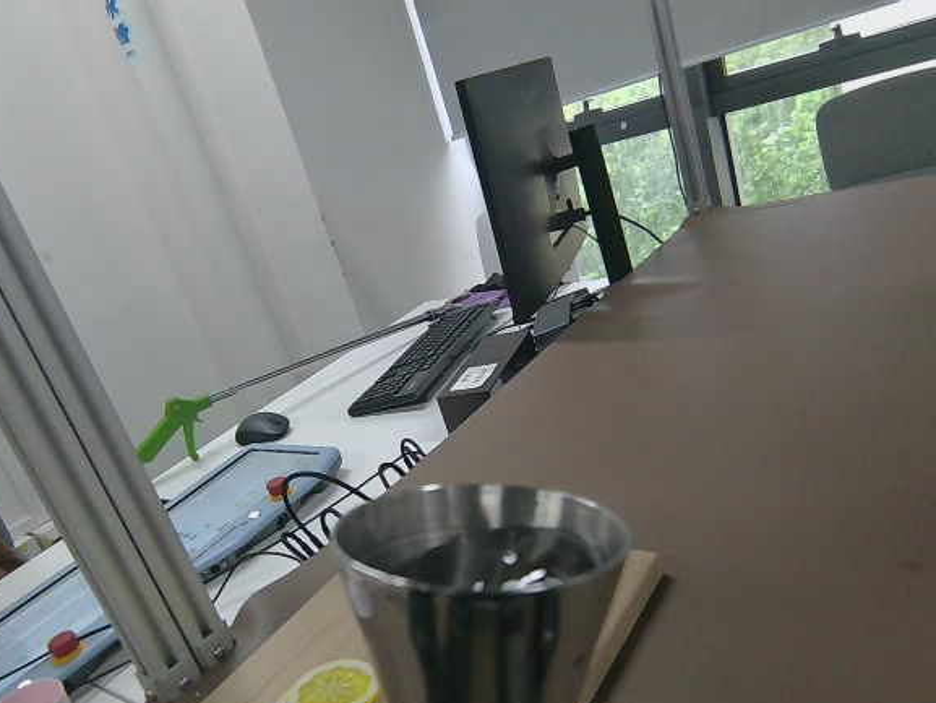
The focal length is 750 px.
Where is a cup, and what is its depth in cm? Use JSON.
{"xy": [523, 560], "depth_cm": 12.6}
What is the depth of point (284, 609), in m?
0.593
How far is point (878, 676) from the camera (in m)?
0.377
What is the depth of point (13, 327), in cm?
45.7
